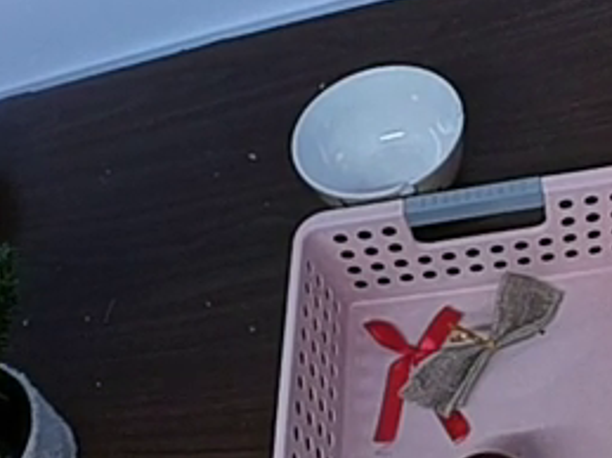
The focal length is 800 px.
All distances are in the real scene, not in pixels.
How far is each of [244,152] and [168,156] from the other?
0.071 metres

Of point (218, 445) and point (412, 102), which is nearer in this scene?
point (218, 445)

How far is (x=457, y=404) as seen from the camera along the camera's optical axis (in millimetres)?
455

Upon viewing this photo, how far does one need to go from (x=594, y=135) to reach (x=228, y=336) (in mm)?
292

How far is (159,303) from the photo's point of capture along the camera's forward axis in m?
0.580

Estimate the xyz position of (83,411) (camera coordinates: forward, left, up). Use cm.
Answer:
(54.1, 15.5, -13.1)

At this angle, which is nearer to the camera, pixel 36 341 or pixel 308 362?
pixel 308 362

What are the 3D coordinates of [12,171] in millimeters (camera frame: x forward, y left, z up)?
(730, 279, 51)

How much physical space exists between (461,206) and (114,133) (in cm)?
38.5

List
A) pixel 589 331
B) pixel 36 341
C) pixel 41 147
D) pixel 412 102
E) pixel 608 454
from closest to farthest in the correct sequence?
1. pixel 608 454
2. pixel 589 331
3. pixel 412 102
4. pixel 36 341
5. pixel 41 147

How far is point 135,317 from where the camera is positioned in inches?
22.75

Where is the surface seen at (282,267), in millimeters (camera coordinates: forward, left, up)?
(564, 17, -27)

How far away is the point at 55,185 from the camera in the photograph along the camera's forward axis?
697 mm

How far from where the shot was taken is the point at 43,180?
0.706 m

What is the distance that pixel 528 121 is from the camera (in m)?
0.570

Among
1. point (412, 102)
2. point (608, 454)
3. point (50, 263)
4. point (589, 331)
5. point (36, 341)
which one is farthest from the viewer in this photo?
point (50, 263)

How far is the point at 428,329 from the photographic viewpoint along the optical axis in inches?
19.26

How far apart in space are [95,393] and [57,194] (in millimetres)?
213

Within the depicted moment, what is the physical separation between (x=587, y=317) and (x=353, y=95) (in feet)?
0.743

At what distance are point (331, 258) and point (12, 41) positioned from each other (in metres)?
0.498

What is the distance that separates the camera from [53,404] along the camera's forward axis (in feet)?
1.815

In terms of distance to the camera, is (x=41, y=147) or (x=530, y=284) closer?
(x=530, y=284)

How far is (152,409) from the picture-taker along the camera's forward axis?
0.525 meters
